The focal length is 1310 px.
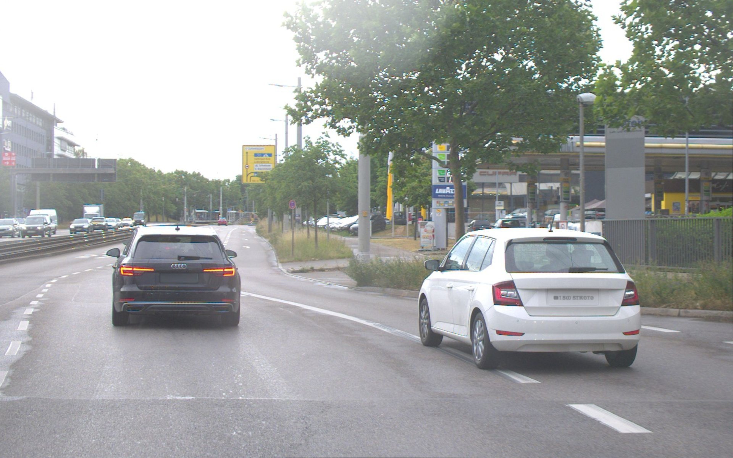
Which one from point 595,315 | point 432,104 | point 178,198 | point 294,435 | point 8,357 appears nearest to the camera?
point 294,435

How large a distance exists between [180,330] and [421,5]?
17647 mm

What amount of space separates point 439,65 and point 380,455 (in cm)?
1993

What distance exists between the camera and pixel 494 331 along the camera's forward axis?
12.9m

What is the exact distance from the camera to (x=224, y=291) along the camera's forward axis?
17.2 m

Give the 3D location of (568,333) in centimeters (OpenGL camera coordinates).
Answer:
(194, -103, -1239)

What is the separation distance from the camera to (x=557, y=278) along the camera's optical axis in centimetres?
1255

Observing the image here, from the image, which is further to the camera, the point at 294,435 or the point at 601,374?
the point at 601,374

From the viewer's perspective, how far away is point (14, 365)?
13.6 meters

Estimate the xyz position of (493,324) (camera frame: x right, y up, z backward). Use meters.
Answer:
(1.31, -1.00, -13.20)

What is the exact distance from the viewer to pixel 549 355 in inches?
493

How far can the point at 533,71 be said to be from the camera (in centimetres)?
2899

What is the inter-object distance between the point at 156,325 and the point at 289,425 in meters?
8.55

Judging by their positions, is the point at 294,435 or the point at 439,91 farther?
the point at 439,91

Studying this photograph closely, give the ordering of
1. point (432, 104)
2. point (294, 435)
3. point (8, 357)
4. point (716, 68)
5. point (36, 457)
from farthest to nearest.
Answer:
point (432, 104) → point (716, 68) → point (8, 357) → point (294, 435) → point (36, 457)

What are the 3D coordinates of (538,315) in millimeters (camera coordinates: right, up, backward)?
(1659, -856, -12435)

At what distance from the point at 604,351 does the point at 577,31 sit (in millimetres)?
17236

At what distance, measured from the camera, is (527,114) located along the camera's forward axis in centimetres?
3321

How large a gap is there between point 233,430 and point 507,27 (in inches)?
758

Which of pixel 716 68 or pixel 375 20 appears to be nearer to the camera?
pixel 716 68

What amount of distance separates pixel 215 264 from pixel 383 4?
13620 millimetres

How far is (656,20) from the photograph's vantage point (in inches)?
823

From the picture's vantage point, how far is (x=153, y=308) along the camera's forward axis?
17.0m
